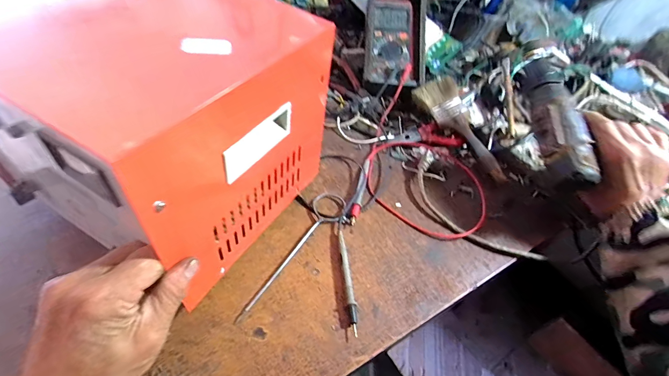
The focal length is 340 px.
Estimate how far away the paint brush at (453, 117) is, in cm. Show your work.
Edge pixels: (443, 76), (499, 182)
Real size across the line of sight ~ 19.1 cm
Size in pixels = sqrt((499 - 443)**2 + (182 - 76)**2) = 120 px
Depth = focal length * real size / size in pixels = 340 * 19.1 / 120 = 54.1 cm
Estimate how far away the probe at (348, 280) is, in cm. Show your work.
Edge pixels: (337, 225), (356, 337)
Real size across the line of sight ~ 12.8 cm
Size in pixels = sqrt((356 - 337)**2 + (337 - 225)**2) = 114 px
Depth = focal length * real size / size in pixels = 340 * 12.8 / 114 = 38.2 cm
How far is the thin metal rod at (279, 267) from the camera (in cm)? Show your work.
Edge pixels: (319, 220), (235, 323)
Real size across the line of sight ~ 15.0 cm
Size in pixels = sqrt((319 - 235)**2 + (323 - 220)**2) = 133 px
Depth = focal length * real size / size in pixels = 340 * 15.0 / 133 = 38.3 cm
